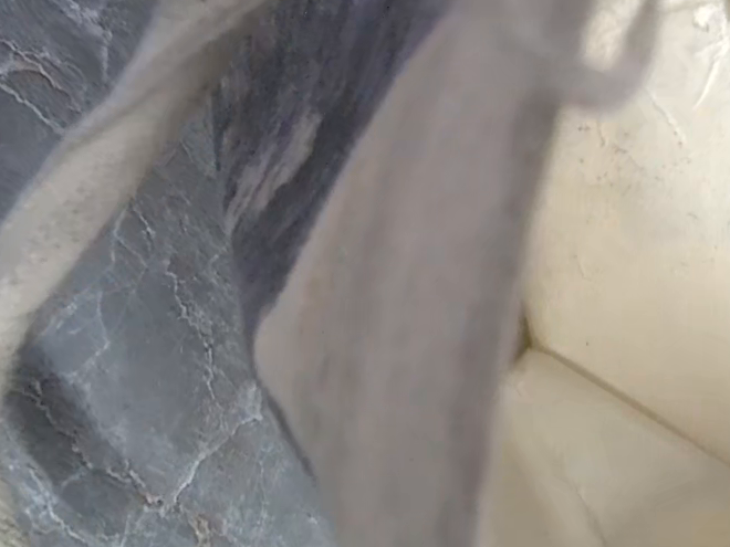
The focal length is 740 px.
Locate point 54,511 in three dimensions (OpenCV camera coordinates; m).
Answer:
(-0.093, 0.065, 0.236)

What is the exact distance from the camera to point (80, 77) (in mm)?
225

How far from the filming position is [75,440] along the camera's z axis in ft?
0.780

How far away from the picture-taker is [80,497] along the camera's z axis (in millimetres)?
241

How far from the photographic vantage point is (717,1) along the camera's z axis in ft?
0.747

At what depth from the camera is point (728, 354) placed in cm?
26.6

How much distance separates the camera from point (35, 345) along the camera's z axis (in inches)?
8.94

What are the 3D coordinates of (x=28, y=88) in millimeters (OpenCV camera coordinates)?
(-98, -51, 216)

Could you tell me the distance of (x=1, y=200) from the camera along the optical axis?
0.707 feet

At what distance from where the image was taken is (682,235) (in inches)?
10.45

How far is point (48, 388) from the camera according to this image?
0.230 metres
